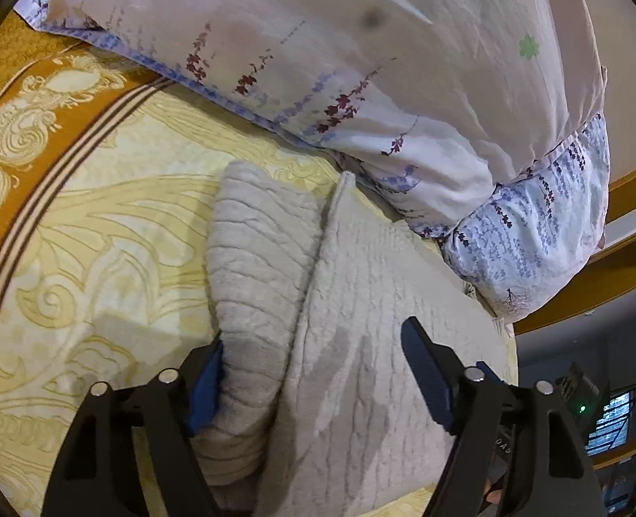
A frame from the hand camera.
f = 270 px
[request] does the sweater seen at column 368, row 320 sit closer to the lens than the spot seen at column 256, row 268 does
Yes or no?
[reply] no
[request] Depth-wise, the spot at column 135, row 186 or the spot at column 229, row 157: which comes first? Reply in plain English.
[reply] Of the spot at column 135, row 186 and the spot at column 229, row 157, the one in front from the camera's view is the spot at column 135, row 186.
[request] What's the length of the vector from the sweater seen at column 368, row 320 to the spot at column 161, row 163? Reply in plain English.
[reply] The distance from the sweater seen at column 368, row 320 to the spot at column 161, row 163 is 14.4 cm.
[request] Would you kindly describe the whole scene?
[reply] A beige, ribbed knitted item lies partly folded on a yellow bedspread with a swirling pattern, with black gripper jaws reaching in from the bottom of the view. Pale pillows with printed plant sprigs in purple and dark red rest above it. On the right, beyond the bed, there is a dark device with a small green light and a window with bars.
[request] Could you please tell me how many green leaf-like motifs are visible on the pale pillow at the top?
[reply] Just one.
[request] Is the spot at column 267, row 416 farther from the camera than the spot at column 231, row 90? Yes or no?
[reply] no
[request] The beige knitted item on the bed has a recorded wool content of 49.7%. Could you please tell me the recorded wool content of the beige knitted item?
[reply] The recorded wool content of the beige knitted item is 49.7%.
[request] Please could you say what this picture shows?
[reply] It shows black gripper jaws held over a beige knitted item on a yellow patterned bed, next to pale pillows with a plant print.
